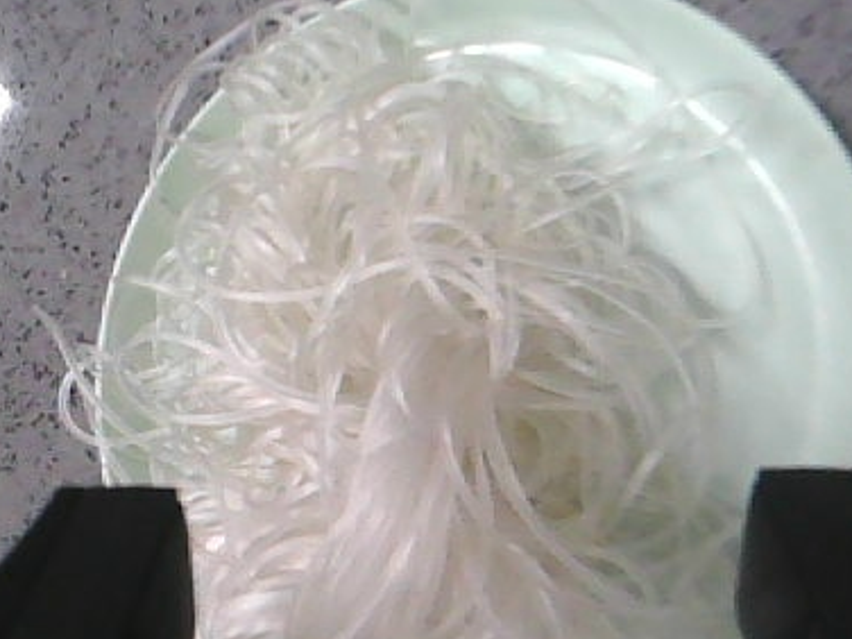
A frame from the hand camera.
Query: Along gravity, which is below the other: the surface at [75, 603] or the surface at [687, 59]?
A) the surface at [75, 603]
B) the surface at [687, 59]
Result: B)
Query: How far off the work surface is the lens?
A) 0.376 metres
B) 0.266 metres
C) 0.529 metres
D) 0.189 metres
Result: B)
